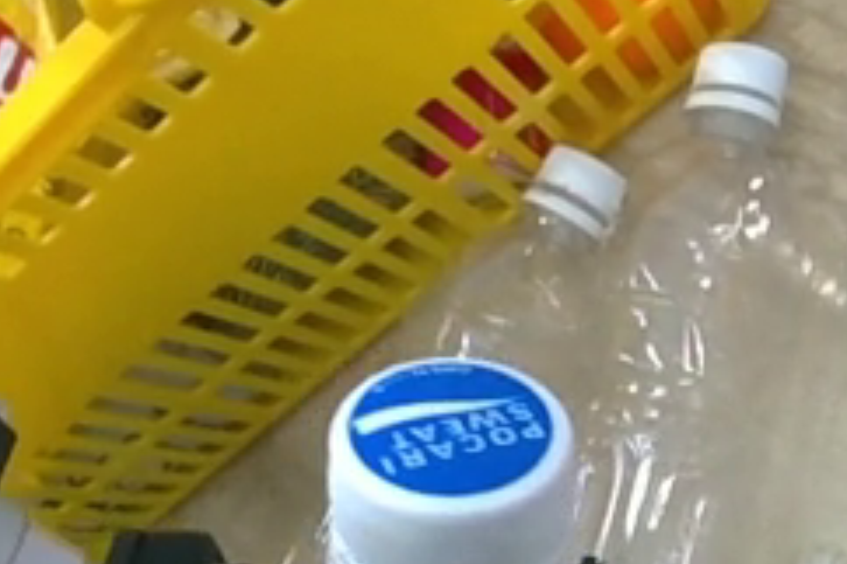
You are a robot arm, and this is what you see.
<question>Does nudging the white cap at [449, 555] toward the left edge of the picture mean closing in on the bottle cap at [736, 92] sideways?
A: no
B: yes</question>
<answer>A</answer>
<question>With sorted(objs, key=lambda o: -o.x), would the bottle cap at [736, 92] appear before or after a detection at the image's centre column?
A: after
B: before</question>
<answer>B</answer>
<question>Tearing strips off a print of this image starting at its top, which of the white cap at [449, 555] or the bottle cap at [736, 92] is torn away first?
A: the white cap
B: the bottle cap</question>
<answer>B</answer>
